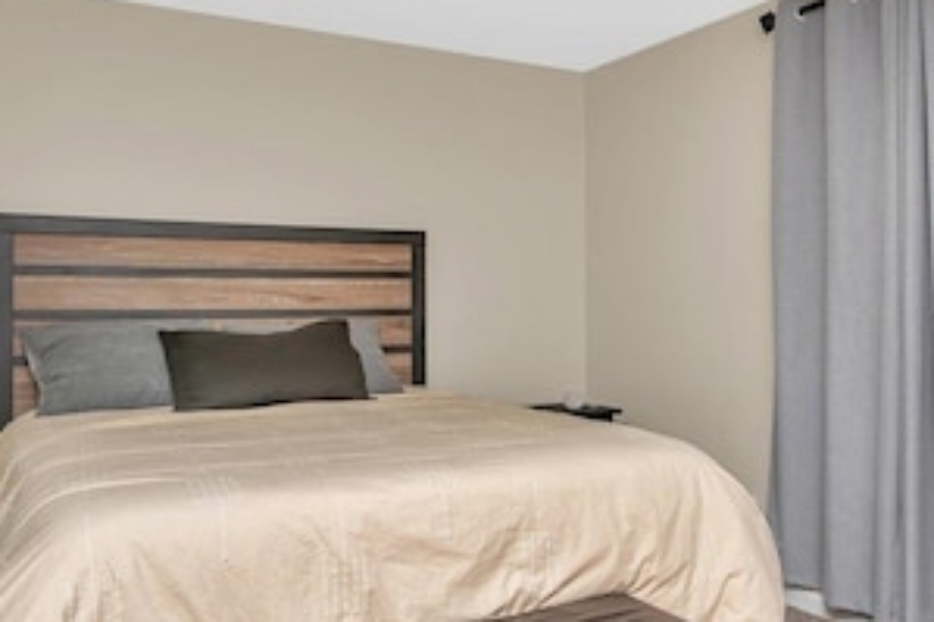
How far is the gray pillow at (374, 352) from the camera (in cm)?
398.8
